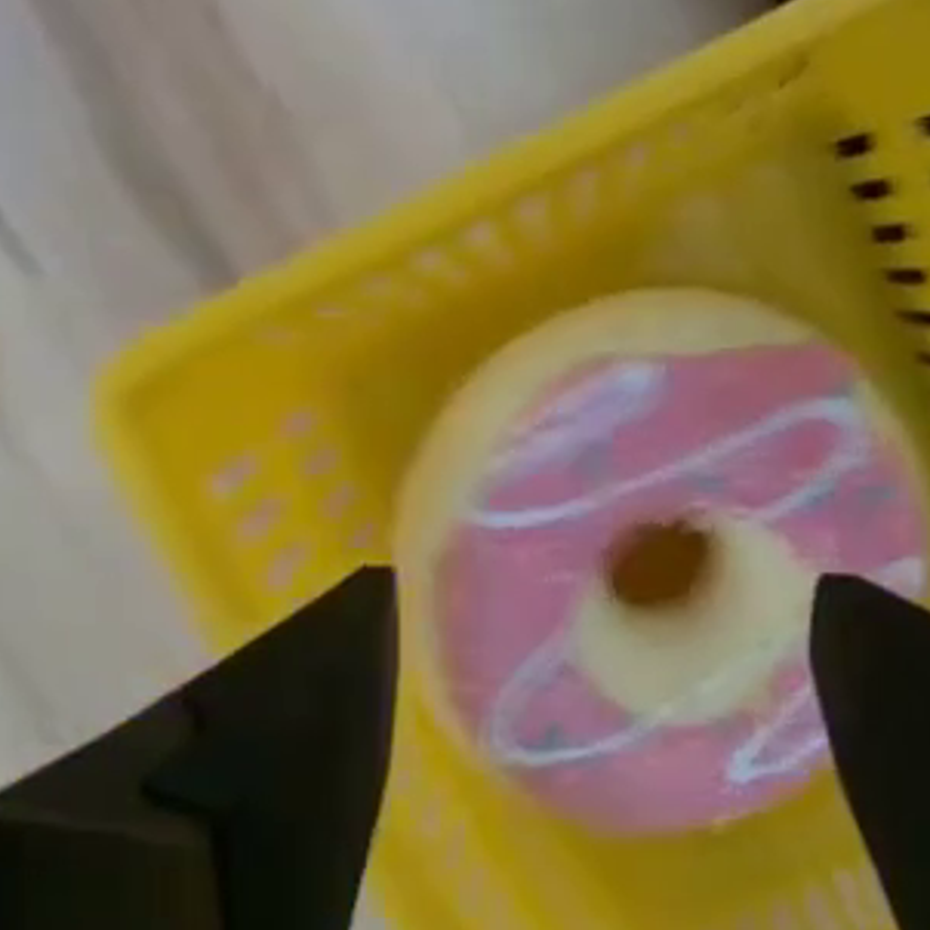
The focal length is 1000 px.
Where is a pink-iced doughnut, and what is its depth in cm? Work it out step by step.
Position in the image: (669, 411)
Edge pixels: (520, 788), (784, 318)
Apparent size = sqrt((784 - 520)^2 + (788 - 318)^2) = 539 px
Physical size ≈ 7.8 cm
Distance = focal length * physical size / apparent size = 1000 * 7.8 / 539 = 14.5 cm
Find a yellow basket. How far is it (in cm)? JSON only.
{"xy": [839, 173], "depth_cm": 15.5}
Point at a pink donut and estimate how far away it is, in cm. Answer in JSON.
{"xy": [737, 435], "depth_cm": 14.0}
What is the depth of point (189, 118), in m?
0.163
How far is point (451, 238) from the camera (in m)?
0.112
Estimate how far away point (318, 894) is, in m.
0.078
